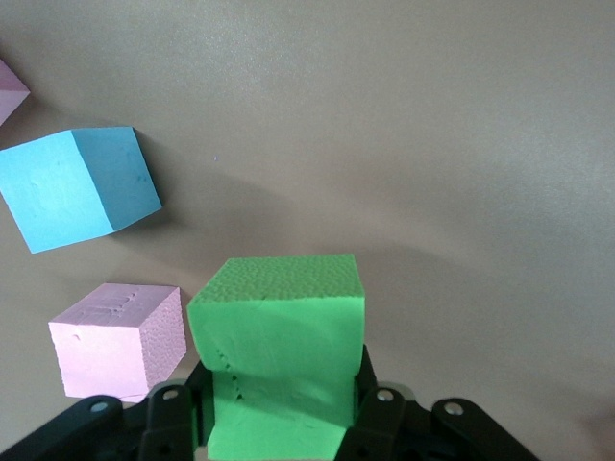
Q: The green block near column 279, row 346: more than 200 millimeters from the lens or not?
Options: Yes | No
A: No
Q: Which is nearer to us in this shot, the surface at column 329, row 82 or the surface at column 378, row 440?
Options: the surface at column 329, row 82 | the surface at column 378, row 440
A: the surface at column 378, row 440
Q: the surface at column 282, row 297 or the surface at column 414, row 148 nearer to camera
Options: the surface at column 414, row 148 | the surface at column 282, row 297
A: the surface at column 282, row 297
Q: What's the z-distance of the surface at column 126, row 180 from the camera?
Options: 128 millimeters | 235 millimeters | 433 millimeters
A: 235 millimeters
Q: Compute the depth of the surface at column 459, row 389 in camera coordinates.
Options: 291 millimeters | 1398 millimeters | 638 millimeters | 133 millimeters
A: 291 millimeters
